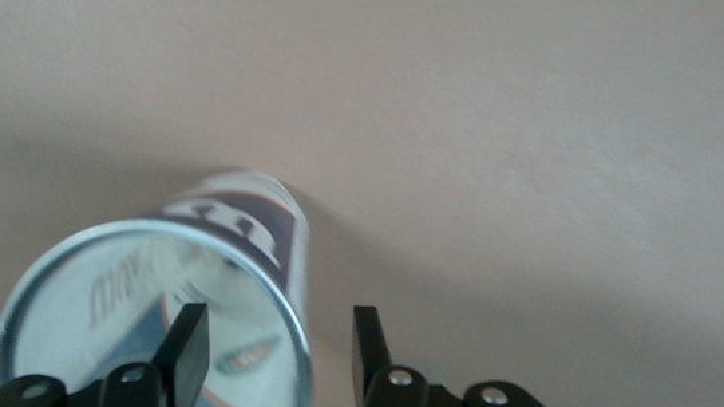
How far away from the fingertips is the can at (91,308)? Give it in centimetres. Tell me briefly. 6.6 centimeters in a straight line.
